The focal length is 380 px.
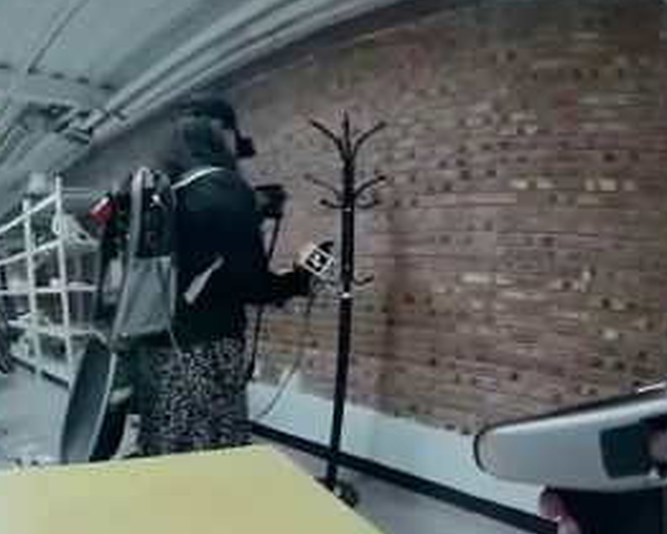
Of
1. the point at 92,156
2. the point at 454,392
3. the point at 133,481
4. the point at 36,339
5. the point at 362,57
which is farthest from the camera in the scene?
the point at 92,156

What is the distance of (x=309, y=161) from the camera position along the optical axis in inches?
92.75

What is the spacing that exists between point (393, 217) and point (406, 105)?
57.1cm

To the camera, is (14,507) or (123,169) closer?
(14,507)

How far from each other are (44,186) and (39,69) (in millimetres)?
1152

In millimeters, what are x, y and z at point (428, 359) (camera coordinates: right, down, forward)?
(478, 432, 1953)

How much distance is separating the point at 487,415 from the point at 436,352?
1.237 feet

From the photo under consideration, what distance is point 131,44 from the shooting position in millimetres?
2650

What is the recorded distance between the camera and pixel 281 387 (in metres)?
2.385

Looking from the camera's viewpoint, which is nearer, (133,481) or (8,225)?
(133,481)

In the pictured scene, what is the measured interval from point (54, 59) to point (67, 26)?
46.7 centimetres

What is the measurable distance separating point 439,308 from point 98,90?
11.001 feet

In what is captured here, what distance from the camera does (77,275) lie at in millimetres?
3564

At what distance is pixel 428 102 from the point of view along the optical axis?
2.031m

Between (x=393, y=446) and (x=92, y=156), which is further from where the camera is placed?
(x=92, y=156)

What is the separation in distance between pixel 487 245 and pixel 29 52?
10.756 feet

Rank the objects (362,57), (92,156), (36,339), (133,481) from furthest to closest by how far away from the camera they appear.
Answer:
(92,156) > (36,339) > (362,57) > (133,481)

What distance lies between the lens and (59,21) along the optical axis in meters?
2.081

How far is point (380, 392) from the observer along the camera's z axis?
6.740ft

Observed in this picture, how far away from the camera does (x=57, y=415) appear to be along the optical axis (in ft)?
7.322

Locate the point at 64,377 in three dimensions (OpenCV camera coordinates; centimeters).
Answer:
(-237.3, 93.3, 277.5)

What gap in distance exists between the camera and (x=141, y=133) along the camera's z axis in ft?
10.430

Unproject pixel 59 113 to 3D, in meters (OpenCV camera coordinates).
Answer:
(-2.494, -1.717, 3.183)
